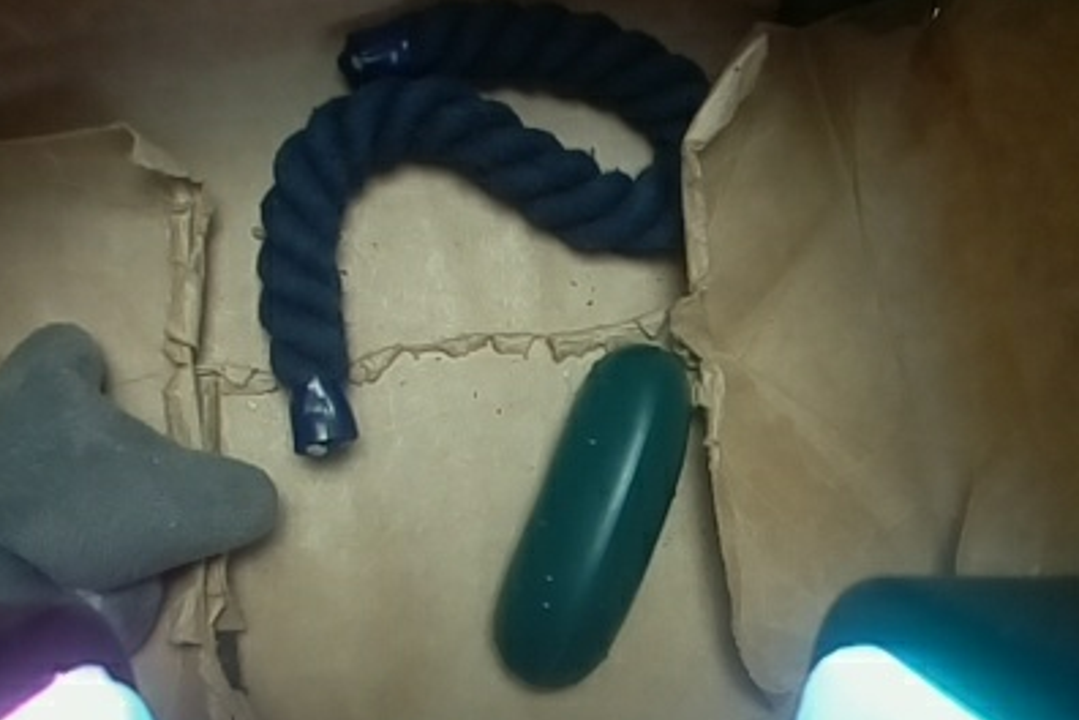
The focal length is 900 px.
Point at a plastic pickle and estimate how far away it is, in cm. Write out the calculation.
Pixel: (595, 516)
Opposite edges: (529, 685), (665, 348)
Size in the image = sqrt((665 - 529)^2 + (685 - 348)^2) = 363 px
Real size: about 7.4 cm
Depth = focal length * real size / size in the image = 900 * 7.4 / 363 = 18.3 cm
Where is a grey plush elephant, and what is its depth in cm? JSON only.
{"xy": [80, 470], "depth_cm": 15.0}
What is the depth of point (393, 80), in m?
0.190
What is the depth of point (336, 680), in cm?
18.2
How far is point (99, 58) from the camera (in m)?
0.192
